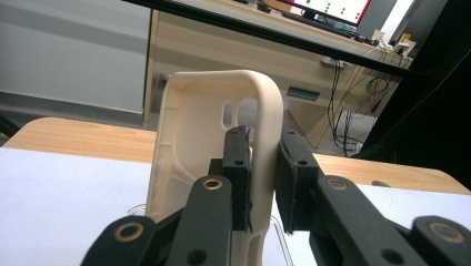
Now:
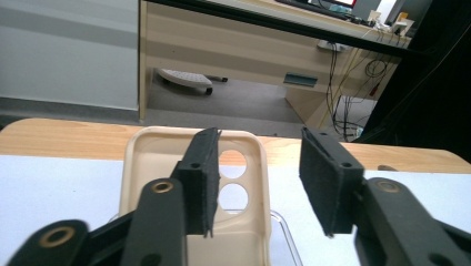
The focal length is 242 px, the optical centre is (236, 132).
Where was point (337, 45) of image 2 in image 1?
[340, 62]
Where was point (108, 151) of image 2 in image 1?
[118, 152]
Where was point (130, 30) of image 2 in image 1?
[141, 36]
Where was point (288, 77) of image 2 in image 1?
[291, 89]
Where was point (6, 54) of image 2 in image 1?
[20, 53]
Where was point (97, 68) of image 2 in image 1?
[106, 70]
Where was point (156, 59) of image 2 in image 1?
[163, 65]
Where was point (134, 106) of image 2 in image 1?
[139, 110]
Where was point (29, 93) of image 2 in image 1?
[38, 91]
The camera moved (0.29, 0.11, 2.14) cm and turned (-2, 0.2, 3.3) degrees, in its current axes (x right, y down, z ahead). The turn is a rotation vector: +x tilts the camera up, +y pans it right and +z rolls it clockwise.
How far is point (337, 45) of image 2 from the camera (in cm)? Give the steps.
Match in image 1: (340, 62)
Lens distortion: small
With the camera's turn undone = (340, 62) rotated by (2, -0.2, -3.3) degrees = (336, 47)
Shift in y = 47 − 45 = 2 px, too small to triangulate
Depth ≈ 134.1 cm
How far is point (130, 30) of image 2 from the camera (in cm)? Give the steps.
Match in image 1: (141, 36)
Lens distortion: small
With the camera's turn undone = (141, 36) rotated by (2, -0.2, -3.3) degrees = (133, 32)
Shift in x = 133 − 130 = 3 px, too small to triangulate
Depth ≈ 111.1 cm
